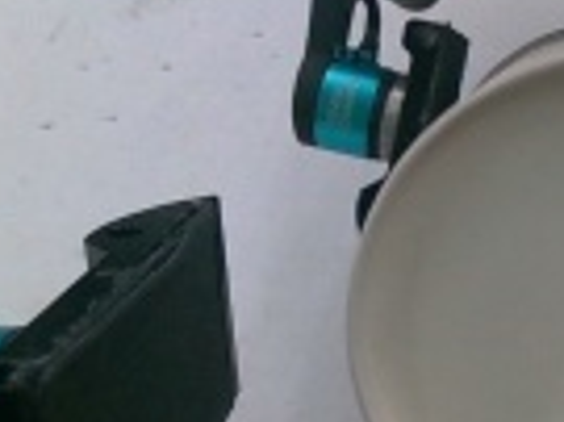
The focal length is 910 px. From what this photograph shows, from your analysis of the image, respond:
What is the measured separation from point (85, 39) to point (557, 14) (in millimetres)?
166

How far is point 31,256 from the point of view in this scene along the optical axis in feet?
0.894

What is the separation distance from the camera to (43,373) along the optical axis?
0.235 feet

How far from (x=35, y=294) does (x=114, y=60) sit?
3.79 inches

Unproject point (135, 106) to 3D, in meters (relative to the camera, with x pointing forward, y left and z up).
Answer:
(0.310, 0.044, 0.033)

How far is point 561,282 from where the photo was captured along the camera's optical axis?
7.8 centimetres

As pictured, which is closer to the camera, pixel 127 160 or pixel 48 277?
pixel 48 277

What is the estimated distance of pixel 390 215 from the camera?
8.3cm

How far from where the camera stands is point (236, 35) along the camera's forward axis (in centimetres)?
33.0

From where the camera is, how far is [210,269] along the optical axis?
102 millimetres

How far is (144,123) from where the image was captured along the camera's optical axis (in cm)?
30.5

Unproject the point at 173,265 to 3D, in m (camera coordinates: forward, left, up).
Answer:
(0.094, 0.010, -0.005)

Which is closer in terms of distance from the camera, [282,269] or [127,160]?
[282,269]

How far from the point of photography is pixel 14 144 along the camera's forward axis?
30.4 cm

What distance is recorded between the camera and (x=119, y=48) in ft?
1.085

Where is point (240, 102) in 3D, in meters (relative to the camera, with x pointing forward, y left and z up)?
(0.306, 0.012, 0.035)

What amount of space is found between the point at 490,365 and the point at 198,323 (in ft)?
0.106

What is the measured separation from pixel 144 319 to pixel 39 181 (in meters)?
0.214

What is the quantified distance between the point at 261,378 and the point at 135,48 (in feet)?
0.465

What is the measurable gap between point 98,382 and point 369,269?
24mm
